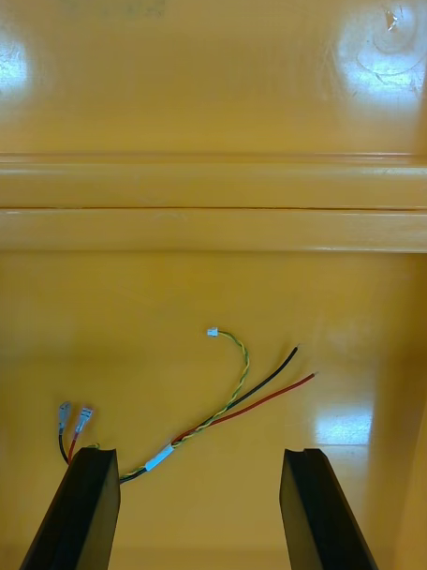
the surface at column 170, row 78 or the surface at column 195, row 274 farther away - The surface at column 195, row 274.
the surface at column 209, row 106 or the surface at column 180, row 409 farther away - The surface at column 180, row 409.
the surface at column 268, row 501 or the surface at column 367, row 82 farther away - The surface at column 268, row 501.
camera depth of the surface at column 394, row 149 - 18.5 centimeters.
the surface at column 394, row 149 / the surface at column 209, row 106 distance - 9.5 centimeters.
